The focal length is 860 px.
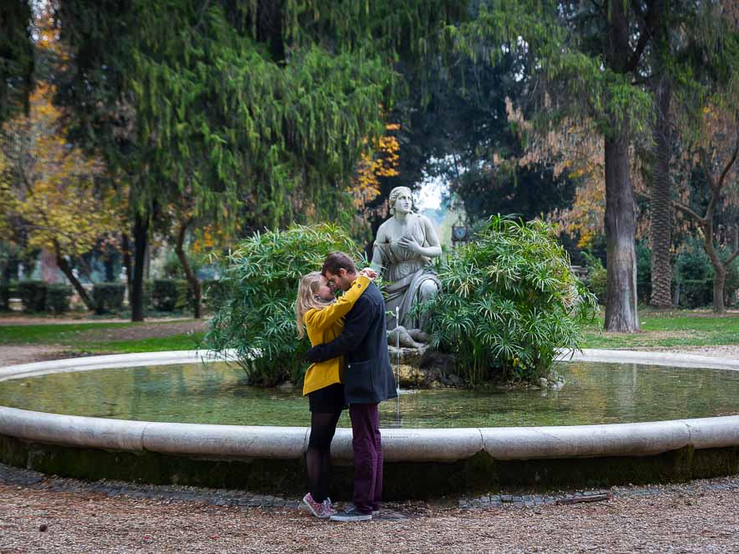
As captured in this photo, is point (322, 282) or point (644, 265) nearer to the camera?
point (322, 282)

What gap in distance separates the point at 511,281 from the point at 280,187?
33.2ft

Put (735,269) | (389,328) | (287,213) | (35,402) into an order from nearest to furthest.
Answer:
(35,402), (389,328), (287,213), (735,269)

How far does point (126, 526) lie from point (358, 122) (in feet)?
47.6

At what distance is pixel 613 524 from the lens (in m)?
4.48

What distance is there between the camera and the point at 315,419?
4.79 meters

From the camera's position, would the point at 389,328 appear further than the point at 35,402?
Yes

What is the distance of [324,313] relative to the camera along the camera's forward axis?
482 cm

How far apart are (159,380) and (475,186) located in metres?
29.7

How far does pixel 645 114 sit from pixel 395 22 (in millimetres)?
5940

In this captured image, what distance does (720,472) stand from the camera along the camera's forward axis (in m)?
5.43

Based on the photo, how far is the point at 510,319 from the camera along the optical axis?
7761 mm

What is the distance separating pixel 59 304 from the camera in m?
33.6

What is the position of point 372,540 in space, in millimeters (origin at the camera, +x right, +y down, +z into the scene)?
(17, 1311, 4301)

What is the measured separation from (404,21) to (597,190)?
13001 millimetres

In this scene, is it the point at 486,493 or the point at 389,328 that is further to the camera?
the point at 389,328

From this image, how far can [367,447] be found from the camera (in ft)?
15.6

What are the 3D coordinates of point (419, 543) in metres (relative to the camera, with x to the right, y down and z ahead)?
(0.24, 1.30, 4.21)

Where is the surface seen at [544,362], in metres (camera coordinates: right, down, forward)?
(1.66, 0.82, 8.21)

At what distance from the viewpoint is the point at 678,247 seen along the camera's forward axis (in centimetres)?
3849

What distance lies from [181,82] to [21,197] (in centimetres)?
1350

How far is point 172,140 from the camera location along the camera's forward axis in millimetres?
17115

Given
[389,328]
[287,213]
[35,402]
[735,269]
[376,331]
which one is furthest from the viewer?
[735,269]
